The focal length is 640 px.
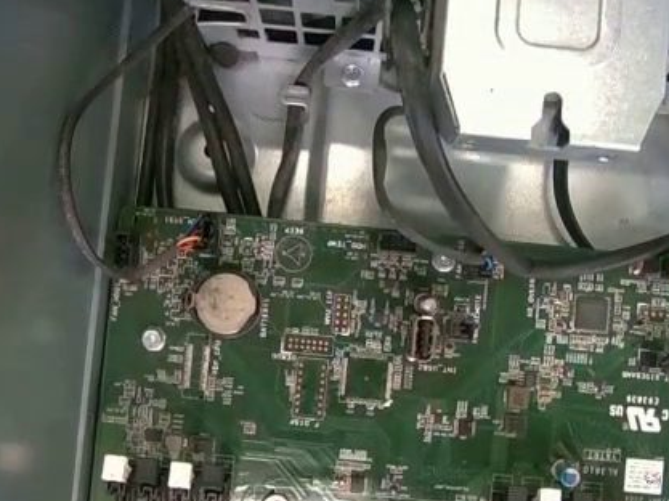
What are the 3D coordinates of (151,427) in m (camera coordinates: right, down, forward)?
(-0.061, 0.059, 0.209)

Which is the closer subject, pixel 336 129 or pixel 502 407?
pixel 502 407

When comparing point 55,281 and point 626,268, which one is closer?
point 55,281

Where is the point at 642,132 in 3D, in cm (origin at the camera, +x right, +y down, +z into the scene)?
(6.6, -2.5, 13.6)

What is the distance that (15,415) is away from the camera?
16.2cm

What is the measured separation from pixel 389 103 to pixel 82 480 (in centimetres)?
16.7

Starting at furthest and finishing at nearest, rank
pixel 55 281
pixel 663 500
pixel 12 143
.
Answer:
1. pixel 663 500
2. pixel 55 281
3. pixel 12 143

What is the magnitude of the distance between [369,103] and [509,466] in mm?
136

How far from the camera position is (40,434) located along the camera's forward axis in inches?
6.95

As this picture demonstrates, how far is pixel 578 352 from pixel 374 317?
70 mm

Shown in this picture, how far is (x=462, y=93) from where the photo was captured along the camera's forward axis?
13.7cm

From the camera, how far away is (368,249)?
21.6 centimetres

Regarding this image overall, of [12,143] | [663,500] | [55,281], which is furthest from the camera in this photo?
[663,500]

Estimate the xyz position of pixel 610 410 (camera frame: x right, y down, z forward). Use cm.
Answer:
(9.3, 5.4, 20.8)

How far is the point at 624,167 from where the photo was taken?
231 millimetres

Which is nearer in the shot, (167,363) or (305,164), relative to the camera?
(167,363)

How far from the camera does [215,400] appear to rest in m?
0.210

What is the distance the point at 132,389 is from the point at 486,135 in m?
0.143

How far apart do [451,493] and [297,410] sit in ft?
0.192

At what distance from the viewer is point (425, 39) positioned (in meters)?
0.154

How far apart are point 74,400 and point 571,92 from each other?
16.7cm

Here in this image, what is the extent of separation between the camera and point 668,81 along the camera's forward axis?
0.226 m

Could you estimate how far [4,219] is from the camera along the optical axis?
0.494 ft
